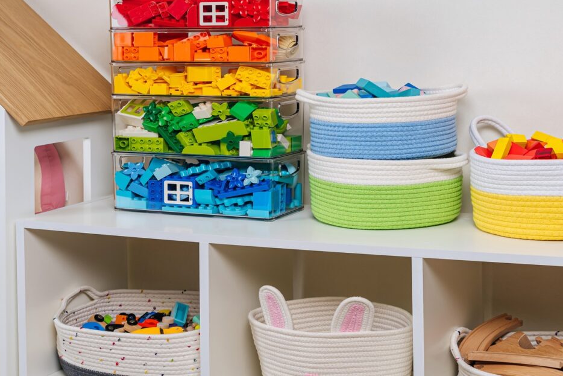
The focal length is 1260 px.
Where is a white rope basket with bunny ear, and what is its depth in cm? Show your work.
Position in the image: (330, 337)
Edge pixels: (251, 329), (410, 344)
Span in pixels = √((410 - 251)² + (344 - 329)²) = 160 px
True span ≈ 24.6 cm
Distance = focal length × true span / span in pixels = 1260 × 24.6 / 160 = 193.7 cm
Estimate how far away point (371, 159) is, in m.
1.994
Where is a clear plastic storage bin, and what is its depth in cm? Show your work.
Position in the image: (206, 45)
Edge pixels: (112, 45), (300, 43)
Span in pixels = √((300 - 112)² + (45 - 43)²) = 188 px
True span ≈ 31.7 cm
Distance = focal length × true span / span in pixels = 1260 × 31.7 / 188 = 212.5 cm
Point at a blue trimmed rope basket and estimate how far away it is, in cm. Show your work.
Position in the image: (385, 125)
Edge pixels: (311, 128), (454, 123)
Span in pixels = √((454 - 311)² + (128 - 123)²) = 143 px
True span ≈ 22.7 cm
Distance = focal length × true span / span in pixels = 1260 × 22.7 / 143 = 200.0 cm
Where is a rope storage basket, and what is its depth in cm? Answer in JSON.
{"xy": [554, 192], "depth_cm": 187.9}
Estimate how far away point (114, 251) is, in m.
2.362
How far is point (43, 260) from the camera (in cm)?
213.2
